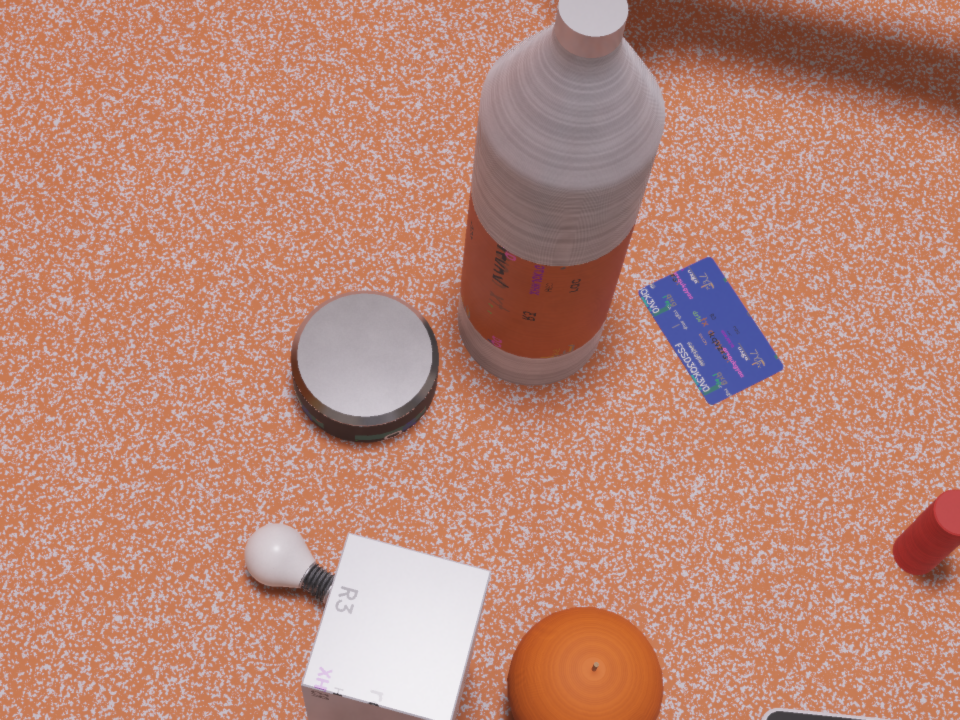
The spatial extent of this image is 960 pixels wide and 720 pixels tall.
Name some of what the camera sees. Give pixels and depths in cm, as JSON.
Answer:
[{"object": "can", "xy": [364, 366], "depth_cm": 90.6}, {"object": "cylinder", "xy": [930, 535], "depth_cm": 85.9}]

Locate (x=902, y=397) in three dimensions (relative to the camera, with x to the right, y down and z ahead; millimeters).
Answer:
(254, 23, 956)

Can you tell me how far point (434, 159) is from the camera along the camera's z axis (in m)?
1.004

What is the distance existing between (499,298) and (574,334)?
0.185ft

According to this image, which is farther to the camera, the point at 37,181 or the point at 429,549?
the point at 37,181

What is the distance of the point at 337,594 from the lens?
0.700 meters

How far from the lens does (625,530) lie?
91.2 cm

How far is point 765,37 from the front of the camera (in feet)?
3.467

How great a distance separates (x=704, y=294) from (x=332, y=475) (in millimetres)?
254

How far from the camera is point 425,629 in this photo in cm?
69.6

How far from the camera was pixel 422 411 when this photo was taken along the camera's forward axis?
3.019ft

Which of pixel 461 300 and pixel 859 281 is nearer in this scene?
pixel 461 300

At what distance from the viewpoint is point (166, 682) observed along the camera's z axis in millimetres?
862

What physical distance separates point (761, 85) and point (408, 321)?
0.301 m

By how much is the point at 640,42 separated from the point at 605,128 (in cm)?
35.3

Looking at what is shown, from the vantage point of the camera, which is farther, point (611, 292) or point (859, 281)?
point (859, 281)

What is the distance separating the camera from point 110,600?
2.882 ft

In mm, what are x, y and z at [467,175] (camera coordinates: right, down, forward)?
(-8, -116, 1001)
